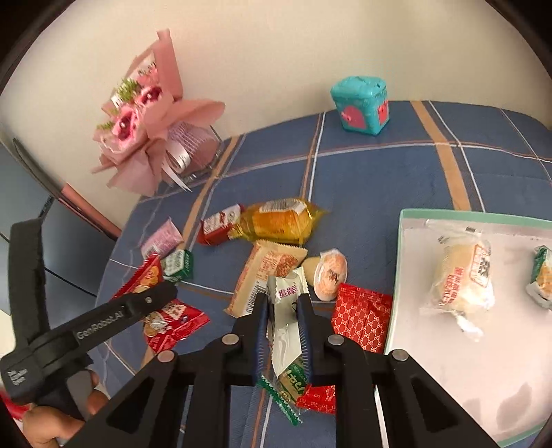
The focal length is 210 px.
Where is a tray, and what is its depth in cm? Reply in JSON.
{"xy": [400, 269], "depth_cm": 16.3}
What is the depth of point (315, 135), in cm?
35.0
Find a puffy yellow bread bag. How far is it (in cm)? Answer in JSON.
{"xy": [279, 221], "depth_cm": 23.0}
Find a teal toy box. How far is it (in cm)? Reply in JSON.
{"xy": [361, 103], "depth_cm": 25.2}
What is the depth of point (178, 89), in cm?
29.5
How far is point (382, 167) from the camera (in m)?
0.252
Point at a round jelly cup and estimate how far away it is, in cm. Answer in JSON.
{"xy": [329, 274], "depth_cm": 19.2}
